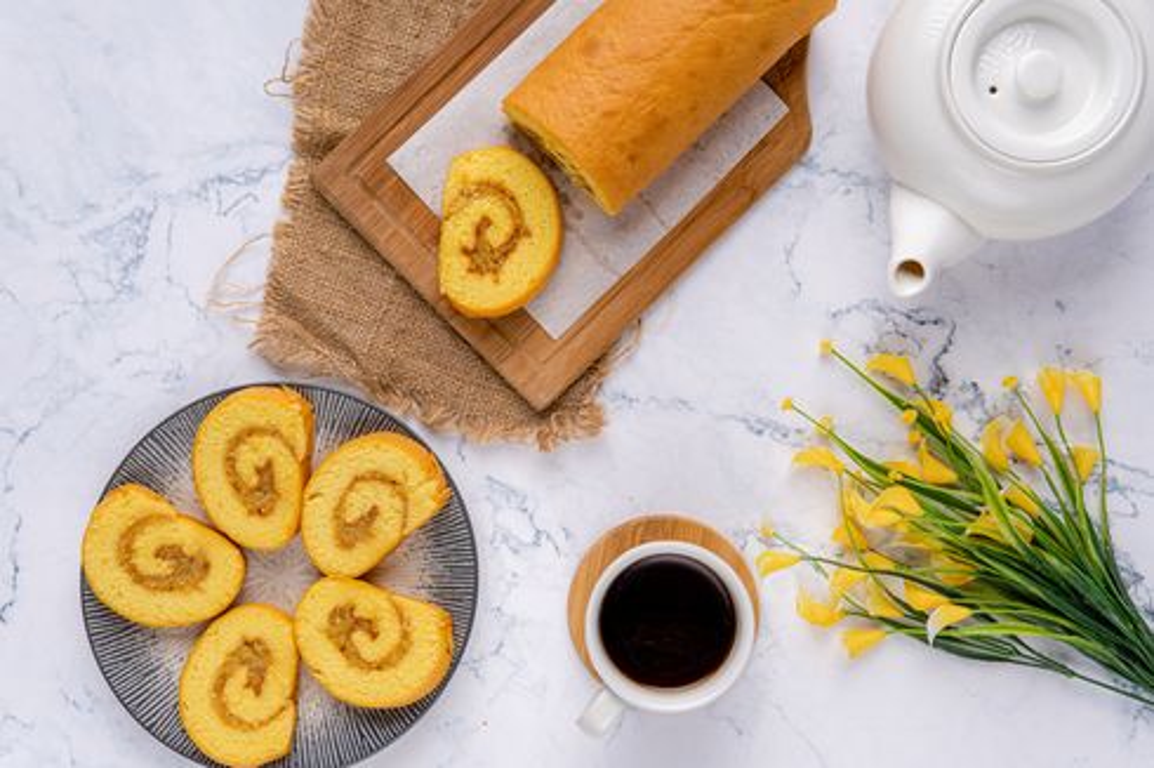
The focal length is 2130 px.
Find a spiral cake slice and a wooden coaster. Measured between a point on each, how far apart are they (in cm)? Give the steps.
Spiral cake slice: pixel (498, 232), depth ≈ 105.1 cm
Wooden coaster: pixel (637, 538), depth ≈ 106.8 cm
Offset across the image ≈ 16.8 cm
Depth offset = 106.8 - 105.1 = 1.7 cm
Distance = sqrt(offset across the image^2 + depth offset^2) = sqrt(16.8^2 + 1.7^2) = 16.9 cm
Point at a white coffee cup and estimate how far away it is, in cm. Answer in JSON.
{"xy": [653, 696], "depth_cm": 102.5}
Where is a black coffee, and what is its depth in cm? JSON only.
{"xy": [667, 620], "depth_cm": 104.1}
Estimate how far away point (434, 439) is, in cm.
108.2
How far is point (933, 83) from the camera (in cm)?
96.0
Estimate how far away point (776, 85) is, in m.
1.06
